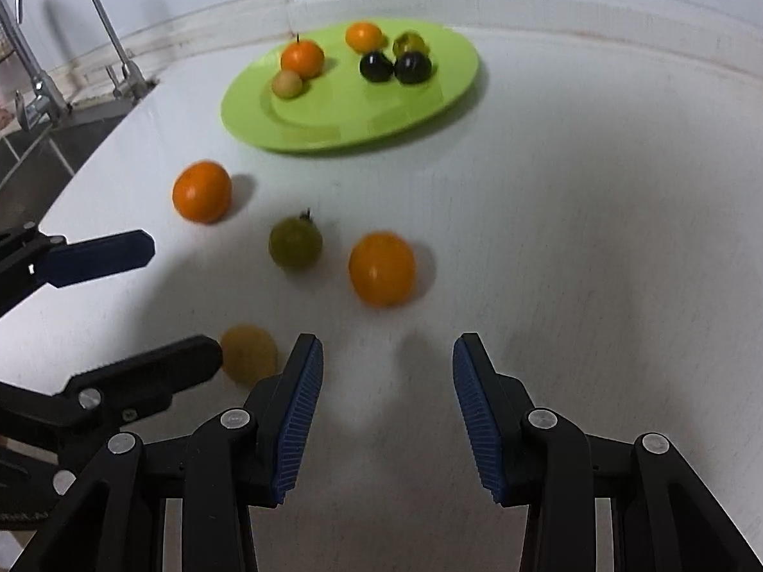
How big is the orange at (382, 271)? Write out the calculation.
Physical span ≈ 3.4 cm
Edge pixels: (382, 231), (382, 308)
Span in pixels = 308 - 231 = 77 px
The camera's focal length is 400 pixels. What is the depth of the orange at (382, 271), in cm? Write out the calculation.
Distance = focal length * physical span / span in pixels = 400 * 3.4 / 77 = 17.7 cm
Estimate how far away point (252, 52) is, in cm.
42.2
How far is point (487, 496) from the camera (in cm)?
12.5
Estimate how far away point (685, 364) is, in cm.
13.8
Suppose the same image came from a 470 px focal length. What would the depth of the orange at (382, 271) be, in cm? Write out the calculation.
Distance = focal length * physical span / span in pixels = 470 * 3.4 / 77 = 20.8 cm
